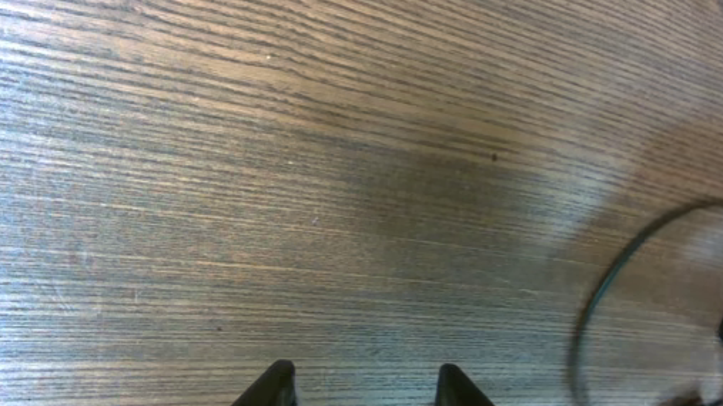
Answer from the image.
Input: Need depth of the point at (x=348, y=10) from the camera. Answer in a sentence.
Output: Its depth is about 0.145 m.
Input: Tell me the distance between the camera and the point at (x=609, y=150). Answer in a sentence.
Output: That's 0.187 m.
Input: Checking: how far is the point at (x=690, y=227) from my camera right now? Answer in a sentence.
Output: It's 0.212 m away.
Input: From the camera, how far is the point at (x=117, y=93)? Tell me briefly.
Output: 0.129 m or so.
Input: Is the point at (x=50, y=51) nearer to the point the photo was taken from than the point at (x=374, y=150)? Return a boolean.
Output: true
